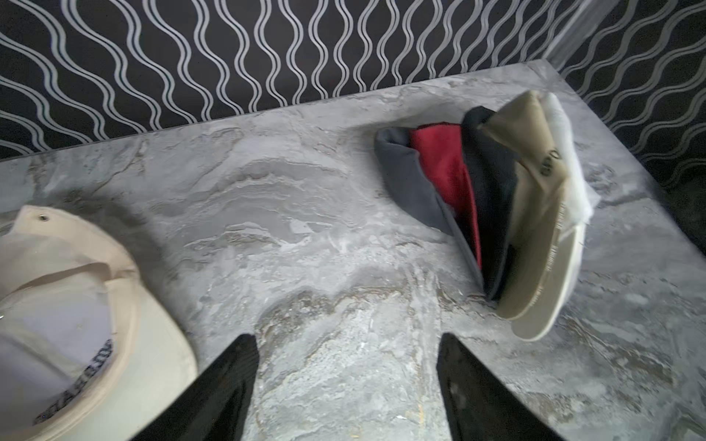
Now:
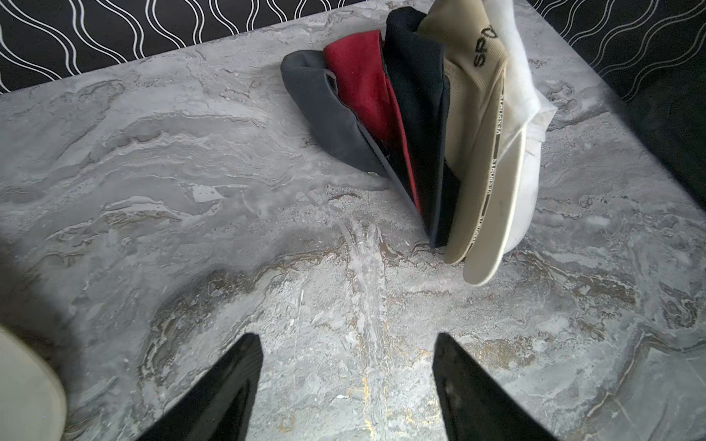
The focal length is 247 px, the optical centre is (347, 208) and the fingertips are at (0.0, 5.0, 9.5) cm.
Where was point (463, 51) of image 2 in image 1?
[531, 159]
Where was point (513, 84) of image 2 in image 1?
[572, 194]
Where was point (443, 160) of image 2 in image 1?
[508, 236]
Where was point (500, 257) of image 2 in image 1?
[552, 320]
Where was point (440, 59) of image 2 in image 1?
[512, 162]
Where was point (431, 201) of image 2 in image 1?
[491, 263]
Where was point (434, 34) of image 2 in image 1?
[505, 138]
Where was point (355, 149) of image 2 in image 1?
[427, 210]
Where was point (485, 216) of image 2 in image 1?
[544, 287]
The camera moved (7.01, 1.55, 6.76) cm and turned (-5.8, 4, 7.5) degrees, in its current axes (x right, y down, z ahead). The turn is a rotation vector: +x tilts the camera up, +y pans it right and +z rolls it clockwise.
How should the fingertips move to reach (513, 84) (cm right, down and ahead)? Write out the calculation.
Same point in image 1: (572, 194)
Lens distortion: small, but non-square pixels can throw off triangulation
Depth ≈ 16.0 cm
Right of the camera ≈ 10.8 cm
Down from the camera ≈ -7.6 cm
From the fingertips = (right, down, depth) − fingertips = (10.8, -7.6, 16.0) − (0.0, 5.0, 9.5) = (10.8, -12.6, 6.5) cm
Would the fingertips close on that exact spot? no
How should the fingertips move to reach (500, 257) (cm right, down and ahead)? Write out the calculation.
Same point in image 1: (552, 320)
Lens distortion: small
Corrected for the turn = (552, 320) rotated by (5.8, -4, -7.5) degrees = (528, 262)
Parallax in x = 528 − 500 = 28 px
Pixels from centre = 528 − 347 = 181 px
Depth = (focal length × move right − pixels from centre × move ahead) ÷ parallax = (247 × 7.01 − 181 × 6.76) ÷ 28 = (1731.47 − 1223.56) ÷ 28 = 507.91 ÷ 28 = 18.1 cm
Right of the camera ≈ 11.2 cm
Down from the camera ≈ 3.3 cm
From the fingertips = (right, down, depth) − fingertips = (11.2, 3.3, 18.1) − (0.0, 5.0, 9.5) = (11.2, -1.7, 8.6) cm
Would the fingertips close on that exact spot? no
